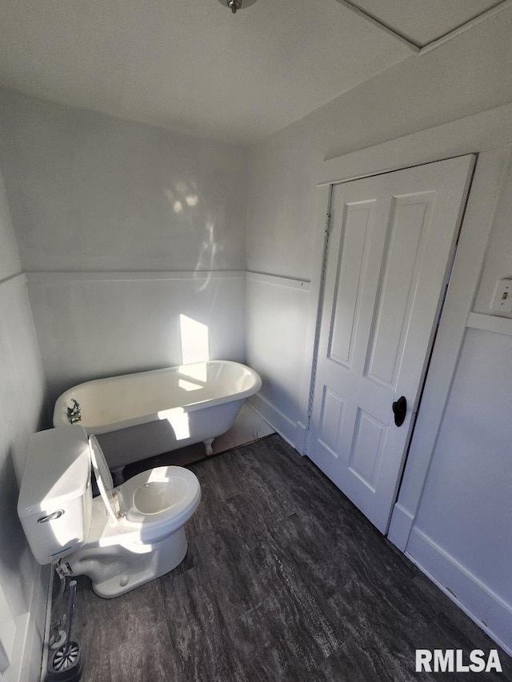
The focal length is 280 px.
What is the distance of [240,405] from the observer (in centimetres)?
218

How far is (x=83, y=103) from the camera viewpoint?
1.79 metres

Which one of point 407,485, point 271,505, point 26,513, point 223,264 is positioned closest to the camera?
point 26,513

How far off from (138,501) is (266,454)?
3.46 ft

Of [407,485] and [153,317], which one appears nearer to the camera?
[407,485]

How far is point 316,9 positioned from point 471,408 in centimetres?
159

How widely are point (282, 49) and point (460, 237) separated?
3.52ft

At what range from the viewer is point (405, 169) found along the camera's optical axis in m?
1.27

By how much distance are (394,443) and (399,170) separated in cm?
133

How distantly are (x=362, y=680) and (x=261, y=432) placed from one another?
5.10 feet

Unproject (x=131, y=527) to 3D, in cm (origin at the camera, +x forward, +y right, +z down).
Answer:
(127, -56, 83)

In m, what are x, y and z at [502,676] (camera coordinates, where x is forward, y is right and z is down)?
(1.10, 0.96, 1.30)

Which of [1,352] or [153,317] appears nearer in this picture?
[1,352]

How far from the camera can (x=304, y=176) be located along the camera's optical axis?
1877 millimetres

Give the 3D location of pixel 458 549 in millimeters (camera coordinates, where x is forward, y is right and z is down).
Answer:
(1300, 926, 957)

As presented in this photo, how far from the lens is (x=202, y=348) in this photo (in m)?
2.72

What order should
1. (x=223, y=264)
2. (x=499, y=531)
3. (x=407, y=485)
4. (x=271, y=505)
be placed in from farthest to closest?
1. (x=223, y=264)
2. (x=271, y=505)
3. (x=407, y=485)
4. (x=499, y=531)

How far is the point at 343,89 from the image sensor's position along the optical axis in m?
1.48

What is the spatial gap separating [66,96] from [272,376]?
93.1 inches

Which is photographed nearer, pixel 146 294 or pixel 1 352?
pixel 1 352

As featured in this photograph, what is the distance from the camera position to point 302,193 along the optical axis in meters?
1.92

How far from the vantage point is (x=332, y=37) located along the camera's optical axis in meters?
1.10

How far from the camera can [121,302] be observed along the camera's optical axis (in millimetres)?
2273
